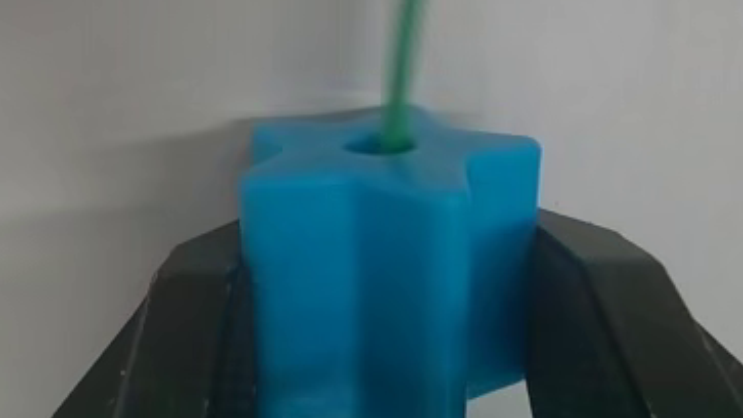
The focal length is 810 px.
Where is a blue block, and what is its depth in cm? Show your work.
Position in the image: (385, 259)
Endpoints: (253, 276), (524, 298)
Span in pixels = √((524 - 253)² + (298 - 276)²) = 272 px
Real span ≈ 2.9 cm
Depth = focal length × real span / span in pixels = 810 × 2.9 / 272 = 8.6 cm
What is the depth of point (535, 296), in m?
0.09
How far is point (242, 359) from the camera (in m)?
0.08
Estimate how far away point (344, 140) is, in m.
0.09
